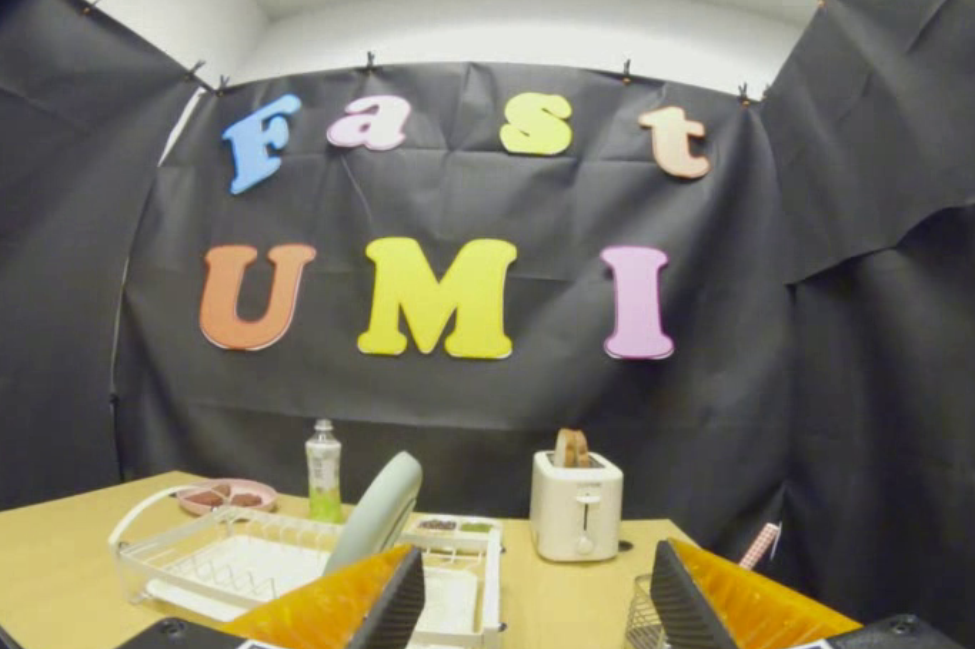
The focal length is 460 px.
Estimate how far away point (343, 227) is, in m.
0.966
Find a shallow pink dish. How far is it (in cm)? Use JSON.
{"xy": [227, 497], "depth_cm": 70.2}
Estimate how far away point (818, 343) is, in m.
0.922
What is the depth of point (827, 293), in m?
0.885
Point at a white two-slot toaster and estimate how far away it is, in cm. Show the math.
Location: (576, 504)
Opposite edges: (532, 505), (620, 510)
Size in the image = √((620 − 532)² + (510 − 505)²) = 88 px
Actual size ≈ 13.2 cm
Depth = focal length × actual size / size in the image = 460 × 13.2 / 88 = 69.0 cm
